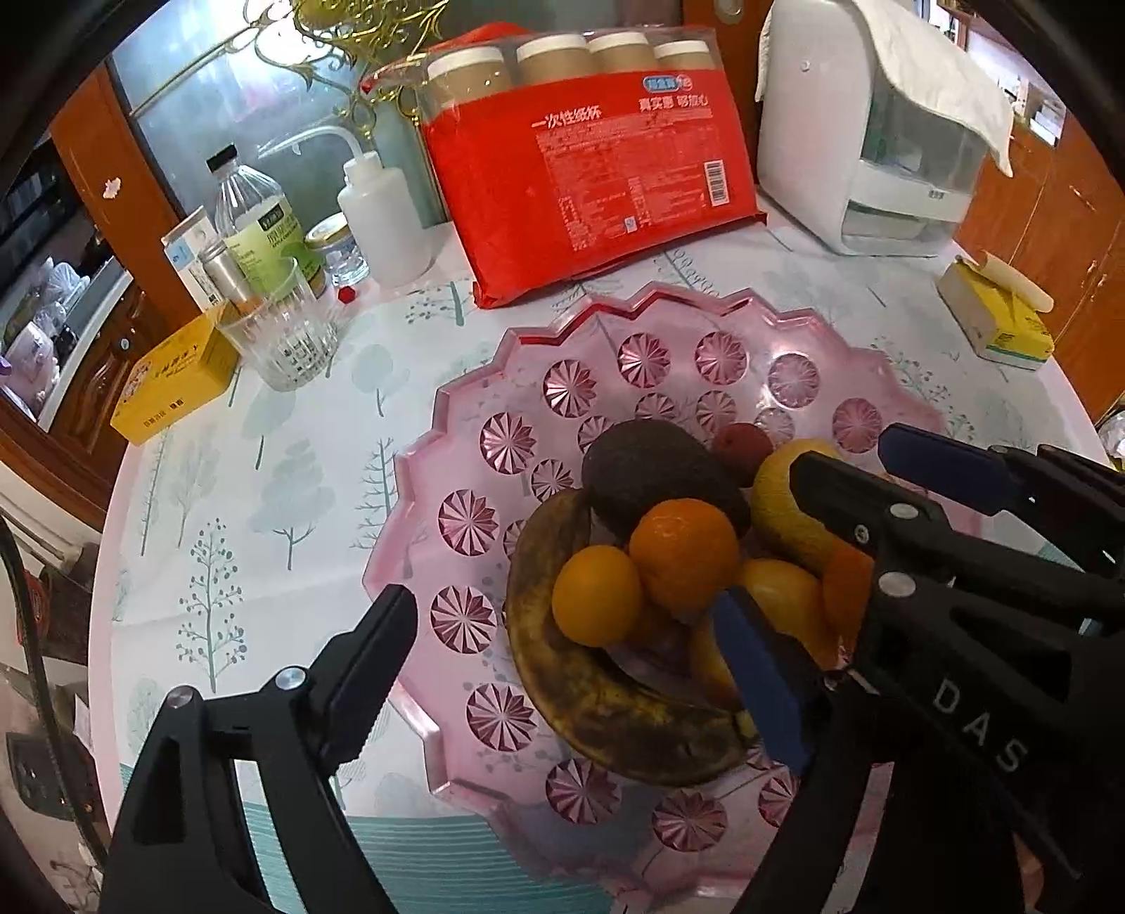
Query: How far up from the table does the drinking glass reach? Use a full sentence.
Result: The drinking glass rises 7.8 cm from the table.
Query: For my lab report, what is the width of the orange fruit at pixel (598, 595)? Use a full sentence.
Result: To grasp the orange fruit at pixel (598, 595), the gripper must open about 3.1 cm.
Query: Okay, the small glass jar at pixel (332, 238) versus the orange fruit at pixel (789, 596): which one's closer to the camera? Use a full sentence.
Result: Of the small glass jar at pixel (332, 238) and the orange fruit at pixel (789, 596), the camera is closer to the orange fruit.
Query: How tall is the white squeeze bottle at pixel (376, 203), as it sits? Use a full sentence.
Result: In this pose, the height of the white squeeze bottle at pixel (376, 203) is 11.6 cm.
